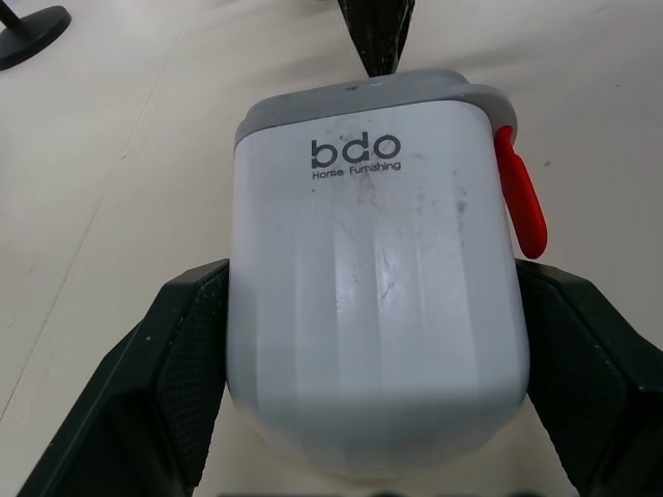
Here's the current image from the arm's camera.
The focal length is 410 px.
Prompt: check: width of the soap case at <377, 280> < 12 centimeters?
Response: Yes

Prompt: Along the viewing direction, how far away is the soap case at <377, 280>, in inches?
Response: 3.0 inches or so.

